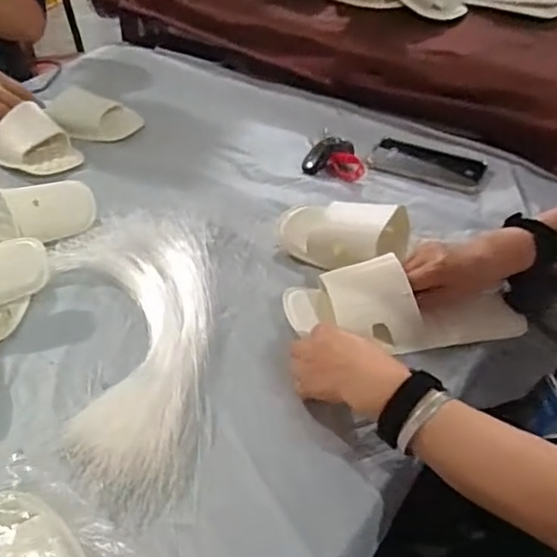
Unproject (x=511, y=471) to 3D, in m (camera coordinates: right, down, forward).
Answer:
(0.177, 0.153, 0.467)

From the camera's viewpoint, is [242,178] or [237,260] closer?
[237,260]

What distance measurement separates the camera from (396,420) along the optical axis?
1.687ft

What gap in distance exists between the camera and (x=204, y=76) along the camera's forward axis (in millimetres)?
1121

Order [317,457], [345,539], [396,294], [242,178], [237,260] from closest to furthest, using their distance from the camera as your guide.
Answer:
[345,539]
[317,457]
[396,294]
[237,260]
[242,178]

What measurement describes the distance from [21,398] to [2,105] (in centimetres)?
52.8

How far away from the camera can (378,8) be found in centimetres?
109.9

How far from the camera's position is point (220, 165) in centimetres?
94.7

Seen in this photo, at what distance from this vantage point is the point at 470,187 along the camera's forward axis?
893mm

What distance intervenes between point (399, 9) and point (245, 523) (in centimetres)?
88.9

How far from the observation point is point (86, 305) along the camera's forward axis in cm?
70.1

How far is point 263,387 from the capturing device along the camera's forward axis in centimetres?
63.1

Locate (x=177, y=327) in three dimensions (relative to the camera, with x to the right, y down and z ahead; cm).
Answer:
(-11.9, 5.9, 66.5)

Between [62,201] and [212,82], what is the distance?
1.366 ft

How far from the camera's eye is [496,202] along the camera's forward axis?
2.830 feet

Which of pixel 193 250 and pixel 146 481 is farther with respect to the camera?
pixel 193 250

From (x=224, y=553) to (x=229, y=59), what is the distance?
0.901 m

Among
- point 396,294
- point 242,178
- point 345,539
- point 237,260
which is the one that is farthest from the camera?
point 242,178

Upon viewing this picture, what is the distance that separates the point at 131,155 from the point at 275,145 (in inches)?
8.85

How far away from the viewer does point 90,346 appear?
65.8 centimetres

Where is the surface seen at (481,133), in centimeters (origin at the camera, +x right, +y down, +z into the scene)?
(28.5, -19.8, 96.2)

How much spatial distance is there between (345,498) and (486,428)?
146mm
